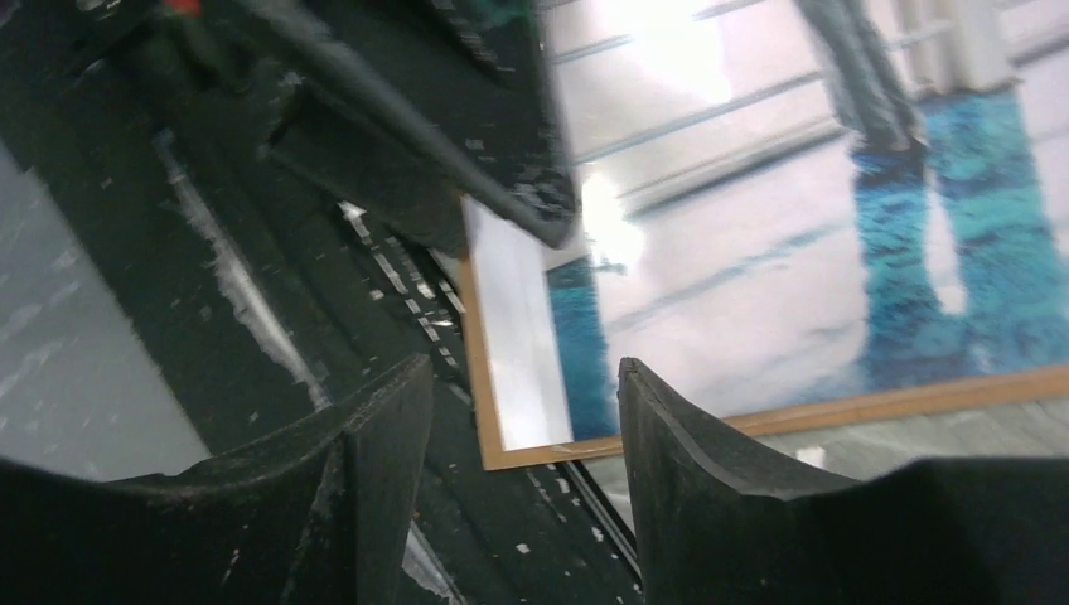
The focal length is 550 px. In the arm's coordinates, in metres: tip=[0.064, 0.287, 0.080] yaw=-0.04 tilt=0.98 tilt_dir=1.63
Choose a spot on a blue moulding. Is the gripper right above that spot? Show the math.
Blue moulding: pixel (572, 293)
Where the gripper would land: (554, 365)
Gap right in the image ≈ 0.008 m
Gap up in the image ≈ 0.028 m
Image right, in the arm's axes = (cos(yaw), sin(yaw)) = (cos(-0.04), sin(-0.04)) = (0.999, -0.040)
Image up, in the arm's axes = (-sin(yaw), cos(yaw)) = (0.040, 0.999)
Move = gap right * image right + gap up * image up = 0.008 * (0.999, -0.040) + 0.028 * (0.040, 0.999) = (0.009, 0.028) m
Target = tip + move = (0.064, 0.287) + (0.009, 0.028) = (0.073, 0.315) m
Distance to move = sqrt(0.009^2 + 0.028^2) = 0.029 m
Lined up (within 0.02 m)? 0.029 >= 0.02, so no
